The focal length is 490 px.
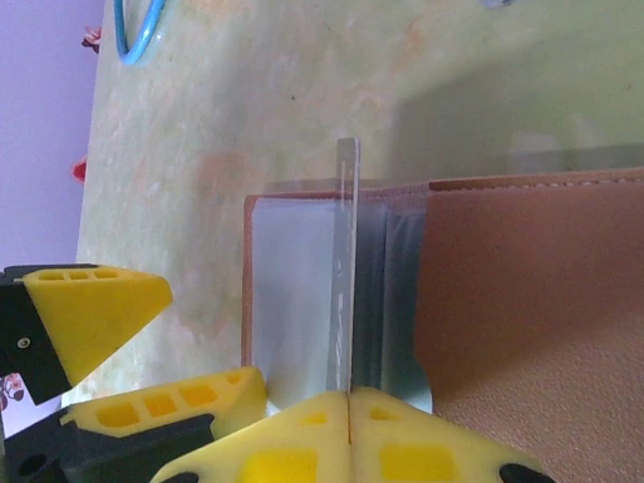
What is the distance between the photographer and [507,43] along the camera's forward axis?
11.1 cm

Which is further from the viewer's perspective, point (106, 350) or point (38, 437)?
point (106, 350)

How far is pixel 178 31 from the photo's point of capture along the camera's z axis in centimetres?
32.3

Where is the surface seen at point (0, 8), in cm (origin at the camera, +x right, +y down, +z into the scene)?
(-38.4, -27.9, 58.1)

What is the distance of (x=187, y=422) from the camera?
0.136 metres

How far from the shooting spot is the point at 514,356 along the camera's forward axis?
0.098 m

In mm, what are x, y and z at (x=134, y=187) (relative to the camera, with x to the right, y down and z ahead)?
(-146, -42, 385)

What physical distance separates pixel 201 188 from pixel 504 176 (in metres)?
0.194

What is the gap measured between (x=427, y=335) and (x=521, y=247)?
3.3cm

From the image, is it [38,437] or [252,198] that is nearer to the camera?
[38,437]

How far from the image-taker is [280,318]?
17.5cm

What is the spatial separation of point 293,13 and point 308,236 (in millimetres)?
100

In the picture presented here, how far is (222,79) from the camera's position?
254 mm

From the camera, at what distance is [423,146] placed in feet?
0.430

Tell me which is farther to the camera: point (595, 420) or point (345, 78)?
point (345, 78)

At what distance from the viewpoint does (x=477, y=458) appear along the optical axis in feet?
0.216

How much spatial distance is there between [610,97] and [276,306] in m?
0.124
